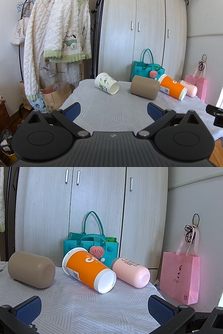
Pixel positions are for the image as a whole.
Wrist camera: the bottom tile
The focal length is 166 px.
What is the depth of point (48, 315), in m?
0.278
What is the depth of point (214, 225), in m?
0.670
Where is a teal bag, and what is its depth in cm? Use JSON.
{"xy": [91, 244], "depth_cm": 88.0}
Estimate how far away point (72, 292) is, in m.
0.366
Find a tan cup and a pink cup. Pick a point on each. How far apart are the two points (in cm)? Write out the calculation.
Tan cup: pixel (31, 269), depth: about 35.7 cm
Pink cup: pixel (131, 272), depth: about 42.8 cm
Difference across the image: about 24.0 cm
Depth difference = 42.8 - 35.7 = 7.1 cm
Straight-line distance = sqrt(difference across the image^2 + depth difference^2) = sqrt(24.0^2 + 7.1^2) = 25.0 cm
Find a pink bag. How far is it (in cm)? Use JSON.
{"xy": [180, 277], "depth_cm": 85.6}
